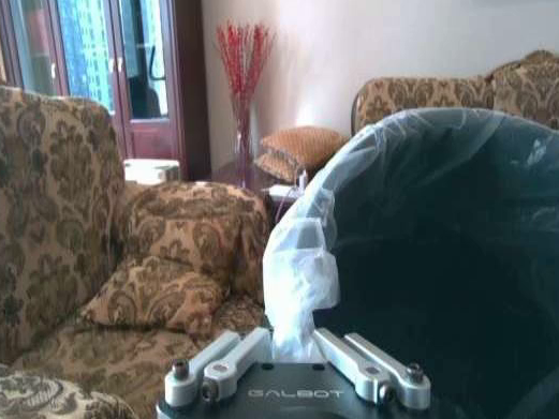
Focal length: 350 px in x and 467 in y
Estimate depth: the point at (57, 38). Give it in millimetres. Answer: 2453 millimetres.
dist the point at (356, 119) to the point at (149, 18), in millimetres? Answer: 1473 millimetres.
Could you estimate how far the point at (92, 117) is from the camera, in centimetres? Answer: 130.3 centimetres.
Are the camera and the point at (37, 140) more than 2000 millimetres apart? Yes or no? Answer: No.
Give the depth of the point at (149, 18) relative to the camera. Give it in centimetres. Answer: 231.1 centimetres.
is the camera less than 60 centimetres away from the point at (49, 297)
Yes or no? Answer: No.
